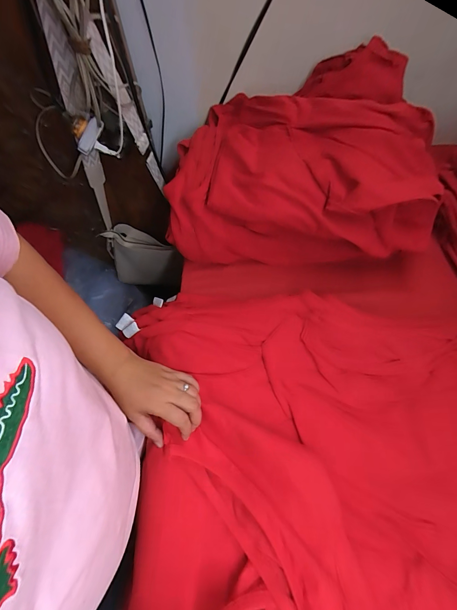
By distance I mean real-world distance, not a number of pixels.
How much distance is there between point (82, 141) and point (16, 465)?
56.9 cm

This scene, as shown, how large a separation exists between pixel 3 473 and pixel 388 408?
0.48 metres

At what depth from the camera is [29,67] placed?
0.49 meters

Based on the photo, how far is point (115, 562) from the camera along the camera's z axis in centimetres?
30.4

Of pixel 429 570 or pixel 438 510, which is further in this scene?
pixel 438 510

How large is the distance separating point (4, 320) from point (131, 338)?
35.3 cm

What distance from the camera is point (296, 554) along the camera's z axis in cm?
34.5

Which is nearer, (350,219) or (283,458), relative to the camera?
(283,458)

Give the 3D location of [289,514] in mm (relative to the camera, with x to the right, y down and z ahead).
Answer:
(80, 273, 367)

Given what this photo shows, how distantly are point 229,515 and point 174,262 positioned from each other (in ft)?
2.22

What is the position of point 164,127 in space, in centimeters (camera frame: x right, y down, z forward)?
(-17.8, -49.1, 77.8)

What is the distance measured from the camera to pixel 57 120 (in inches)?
23.40

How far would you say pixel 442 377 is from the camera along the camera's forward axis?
446 millimetres

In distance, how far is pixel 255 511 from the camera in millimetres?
379

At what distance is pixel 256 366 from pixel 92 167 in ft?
1.91

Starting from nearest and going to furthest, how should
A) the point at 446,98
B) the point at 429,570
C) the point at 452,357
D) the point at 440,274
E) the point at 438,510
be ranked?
the point at 429,570, the point at 438,510, the point at 452,357, the point at 440,274, the point at 446,98

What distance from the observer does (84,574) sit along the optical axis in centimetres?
24.7

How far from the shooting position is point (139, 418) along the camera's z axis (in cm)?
41.9

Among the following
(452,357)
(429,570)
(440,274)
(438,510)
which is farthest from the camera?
(440,274)

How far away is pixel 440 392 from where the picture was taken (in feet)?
1.45

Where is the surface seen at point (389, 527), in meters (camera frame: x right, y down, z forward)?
(0.213, 0.294, 0.371)

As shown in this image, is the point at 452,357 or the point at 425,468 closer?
the point at 425,468

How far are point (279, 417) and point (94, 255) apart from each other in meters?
0.83
